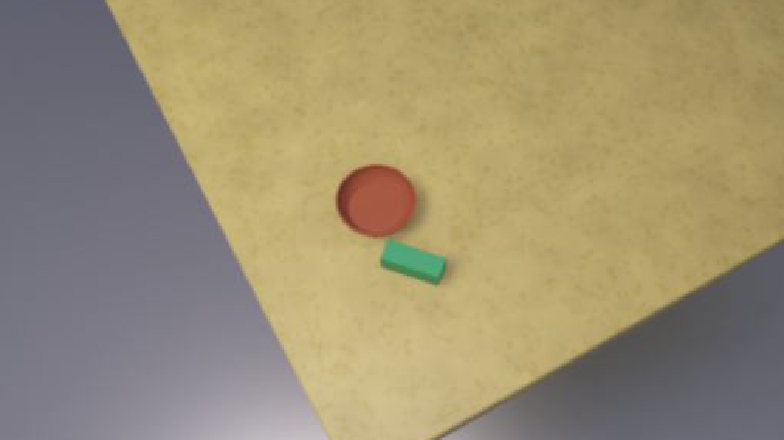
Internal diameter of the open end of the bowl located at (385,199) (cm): 8
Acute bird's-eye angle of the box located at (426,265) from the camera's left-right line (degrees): 20
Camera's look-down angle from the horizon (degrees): 63
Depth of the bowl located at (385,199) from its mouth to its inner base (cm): 2
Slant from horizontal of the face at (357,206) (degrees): 2
